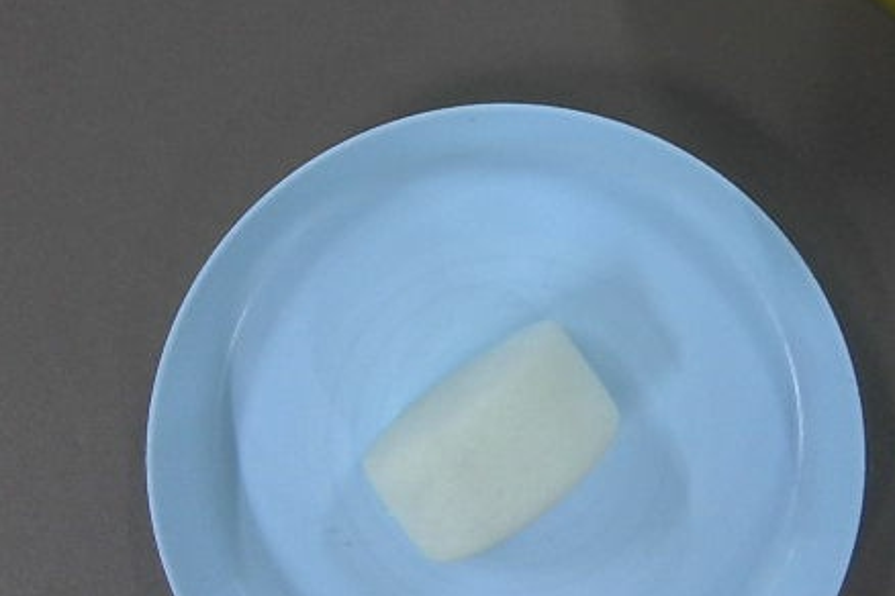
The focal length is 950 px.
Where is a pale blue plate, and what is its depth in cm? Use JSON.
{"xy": [446, 229], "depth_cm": 25.3}
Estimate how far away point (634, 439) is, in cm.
25.2
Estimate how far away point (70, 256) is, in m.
0.261
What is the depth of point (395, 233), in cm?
25.2
